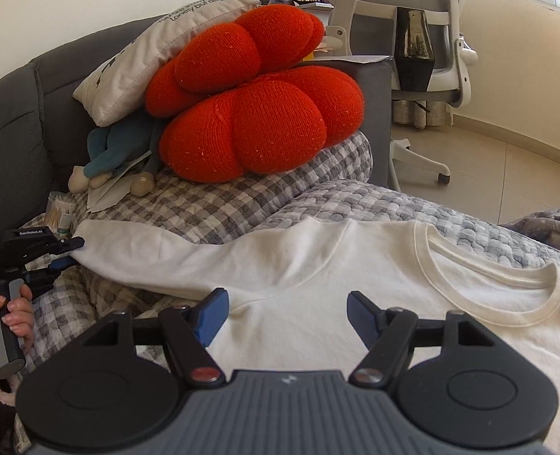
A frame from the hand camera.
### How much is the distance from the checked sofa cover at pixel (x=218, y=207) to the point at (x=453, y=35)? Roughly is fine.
35 in

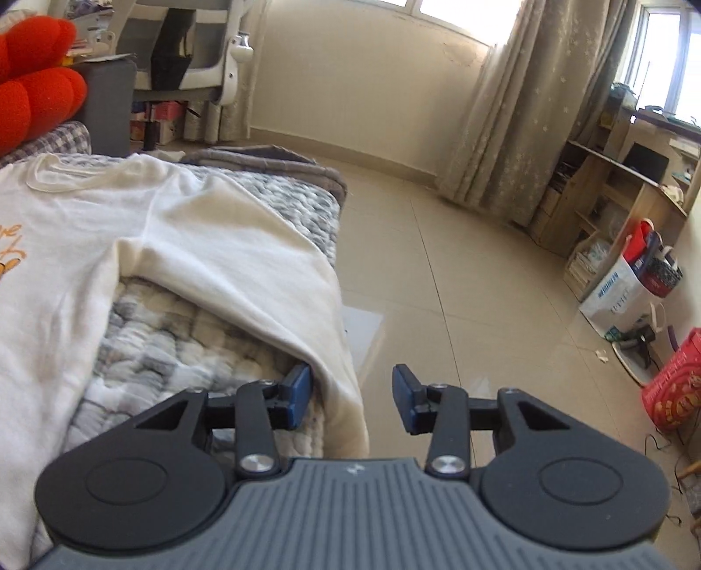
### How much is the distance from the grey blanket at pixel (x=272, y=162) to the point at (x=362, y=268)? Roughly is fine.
25 in

